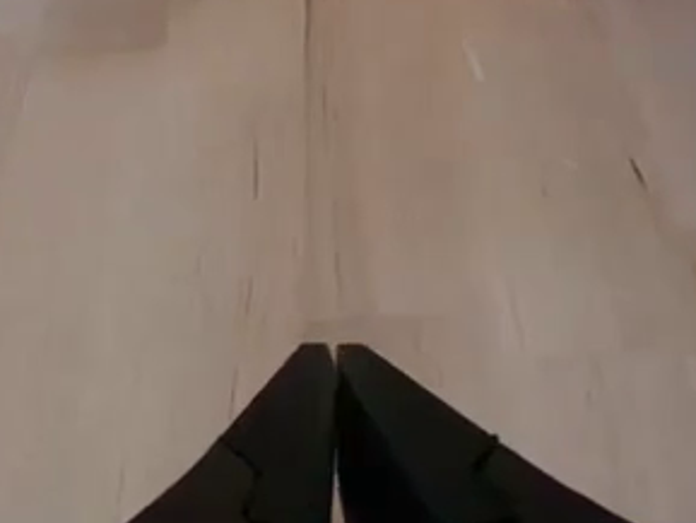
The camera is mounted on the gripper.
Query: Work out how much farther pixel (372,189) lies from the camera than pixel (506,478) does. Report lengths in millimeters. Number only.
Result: 145
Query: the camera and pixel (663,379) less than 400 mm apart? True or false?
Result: True.
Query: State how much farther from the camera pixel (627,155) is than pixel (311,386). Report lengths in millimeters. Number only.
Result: 125
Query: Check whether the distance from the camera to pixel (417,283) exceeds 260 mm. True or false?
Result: False.
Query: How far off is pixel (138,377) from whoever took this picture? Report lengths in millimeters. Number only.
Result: 189
